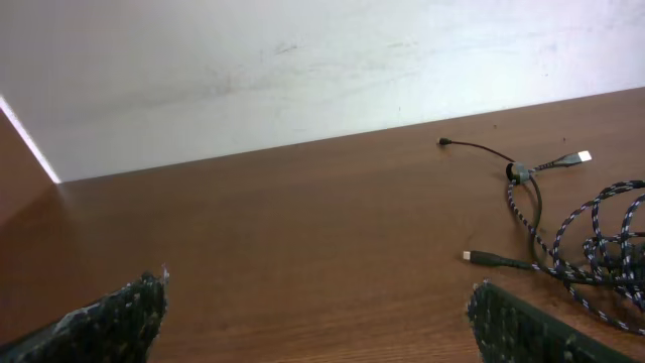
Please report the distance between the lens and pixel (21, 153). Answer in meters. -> about 0.593 m
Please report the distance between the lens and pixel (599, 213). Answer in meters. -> about 0.340 m
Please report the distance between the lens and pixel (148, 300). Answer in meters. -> about 0.087 m
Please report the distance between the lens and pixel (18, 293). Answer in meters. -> about 0.378 m
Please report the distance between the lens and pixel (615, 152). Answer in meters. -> about 0.428 m
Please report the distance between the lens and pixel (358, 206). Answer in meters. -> about 0.420 m
